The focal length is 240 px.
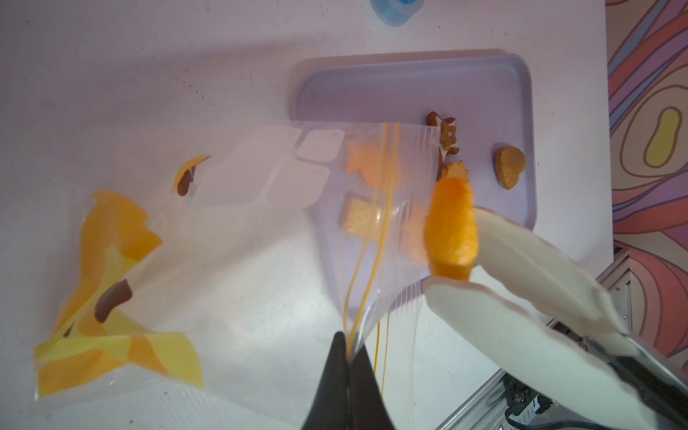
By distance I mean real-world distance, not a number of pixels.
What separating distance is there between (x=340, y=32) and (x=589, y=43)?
44.2 centimetres

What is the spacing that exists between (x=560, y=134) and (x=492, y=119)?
6.33 inches

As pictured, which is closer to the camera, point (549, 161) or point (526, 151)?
point (526, 151)

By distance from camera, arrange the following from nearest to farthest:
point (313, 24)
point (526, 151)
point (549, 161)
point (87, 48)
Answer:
1. point (87, 48)
2. point (313, 24)
3. point (526, 151)
4. point (549, 161)

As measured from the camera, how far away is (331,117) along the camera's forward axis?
215 mm

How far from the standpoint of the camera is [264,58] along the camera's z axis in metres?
0.189

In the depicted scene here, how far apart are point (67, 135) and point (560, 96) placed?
552 mm

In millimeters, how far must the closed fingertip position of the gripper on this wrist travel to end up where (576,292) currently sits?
117

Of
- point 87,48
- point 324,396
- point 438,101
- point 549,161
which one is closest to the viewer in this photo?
point 324,396

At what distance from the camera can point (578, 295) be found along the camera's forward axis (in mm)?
119

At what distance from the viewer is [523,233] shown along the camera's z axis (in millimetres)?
116

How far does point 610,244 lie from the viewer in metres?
0.476

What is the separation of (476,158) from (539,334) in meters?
0.252

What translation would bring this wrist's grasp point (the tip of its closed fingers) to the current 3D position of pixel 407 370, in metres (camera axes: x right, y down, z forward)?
(0.074, 0.126, 0.189)

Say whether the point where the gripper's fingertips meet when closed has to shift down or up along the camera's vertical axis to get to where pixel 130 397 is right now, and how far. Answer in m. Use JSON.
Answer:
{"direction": "down", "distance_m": 0.077}

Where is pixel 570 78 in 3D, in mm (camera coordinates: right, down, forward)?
(346, -191, 368)

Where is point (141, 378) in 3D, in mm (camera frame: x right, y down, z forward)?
(-149, 115, 176)

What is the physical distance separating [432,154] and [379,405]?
0.226 m

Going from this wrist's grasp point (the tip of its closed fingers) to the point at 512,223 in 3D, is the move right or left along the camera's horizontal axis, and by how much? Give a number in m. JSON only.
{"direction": "right", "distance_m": 0.082}

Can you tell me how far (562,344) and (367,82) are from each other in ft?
0.722

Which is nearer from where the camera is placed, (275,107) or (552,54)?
(275,107)

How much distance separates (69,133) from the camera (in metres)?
0.148

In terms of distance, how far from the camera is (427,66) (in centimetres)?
25.0

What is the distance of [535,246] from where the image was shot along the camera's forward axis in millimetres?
116

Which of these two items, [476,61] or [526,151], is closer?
[476,61]

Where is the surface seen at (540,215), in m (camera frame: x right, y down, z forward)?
(0.297, 0.006, 0.365)

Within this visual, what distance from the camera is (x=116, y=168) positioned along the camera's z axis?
0.159 meters
